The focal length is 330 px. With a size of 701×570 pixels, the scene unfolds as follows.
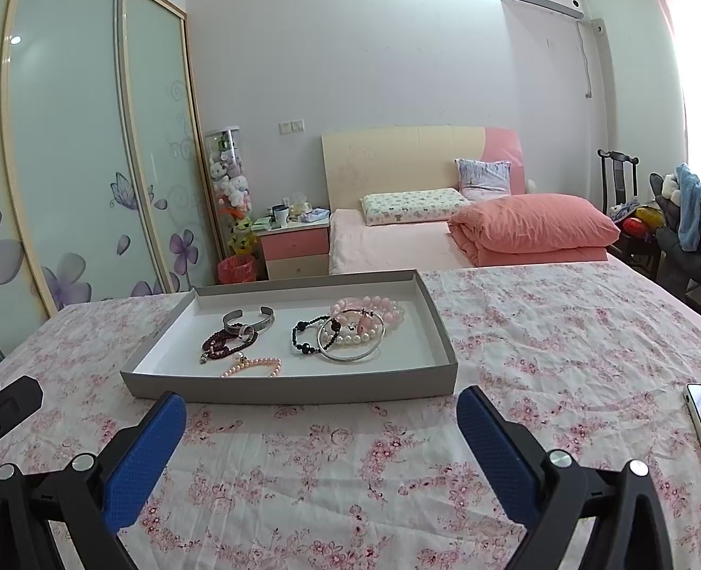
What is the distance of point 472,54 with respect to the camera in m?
1.881

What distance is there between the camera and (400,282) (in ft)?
1.450

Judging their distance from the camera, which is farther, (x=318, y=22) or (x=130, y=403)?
(x=318, y=22)

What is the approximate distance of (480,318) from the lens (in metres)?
0.375

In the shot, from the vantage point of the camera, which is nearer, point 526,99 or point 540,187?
point 526,99

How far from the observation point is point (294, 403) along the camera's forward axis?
0.883 feet

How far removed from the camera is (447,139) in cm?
209.2

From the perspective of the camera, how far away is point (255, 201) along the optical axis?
2.289 m

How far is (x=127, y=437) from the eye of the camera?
0.220 feet

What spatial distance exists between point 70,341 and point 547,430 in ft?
2.162

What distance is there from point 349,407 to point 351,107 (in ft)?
7.350

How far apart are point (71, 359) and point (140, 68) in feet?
5.843

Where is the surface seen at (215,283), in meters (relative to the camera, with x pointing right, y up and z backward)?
(-0.984, 0.013, -2.241)

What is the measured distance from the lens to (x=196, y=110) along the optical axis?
196.3 cm

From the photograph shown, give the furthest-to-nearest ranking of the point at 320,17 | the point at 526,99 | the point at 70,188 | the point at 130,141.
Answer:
1. the point at 526,99
2. the point at 320,17
3. the point at 130,141
4. the point at 70,188

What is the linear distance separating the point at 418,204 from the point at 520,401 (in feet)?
5.790

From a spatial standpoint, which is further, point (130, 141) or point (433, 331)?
point (130, 141)

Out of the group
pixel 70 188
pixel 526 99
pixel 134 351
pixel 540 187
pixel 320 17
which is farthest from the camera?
pixel 540 187

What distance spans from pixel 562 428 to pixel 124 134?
1.859m

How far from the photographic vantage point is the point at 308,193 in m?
2.289

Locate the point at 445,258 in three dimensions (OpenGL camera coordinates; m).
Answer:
(0.417, 0.119, -1.385)

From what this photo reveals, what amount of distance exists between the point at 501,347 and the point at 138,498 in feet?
1.111

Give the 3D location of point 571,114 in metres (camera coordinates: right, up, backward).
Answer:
(1.920, 1.460, -2.034)
